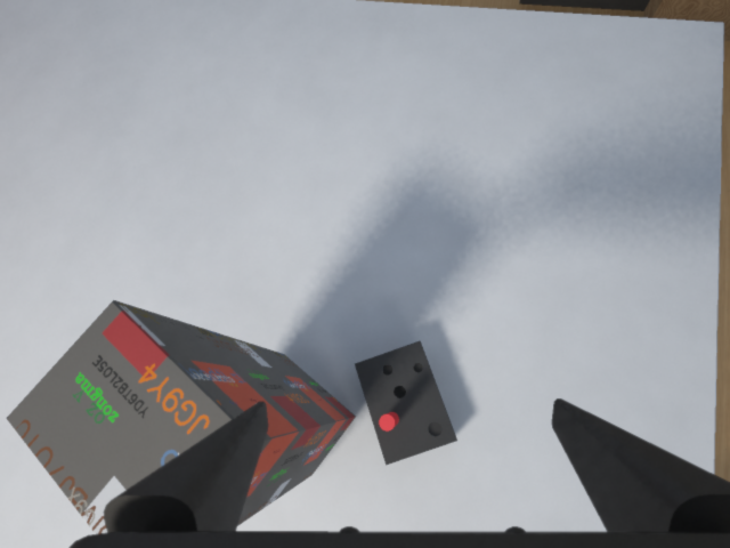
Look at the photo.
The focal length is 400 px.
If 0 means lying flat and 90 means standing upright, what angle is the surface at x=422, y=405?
approx. 0 degrees

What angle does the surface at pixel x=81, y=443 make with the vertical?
approx. 90 degrees

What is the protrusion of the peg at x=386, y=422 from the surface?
approx. 2 inches

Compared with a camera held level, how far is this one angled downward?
approx. 71 degrees

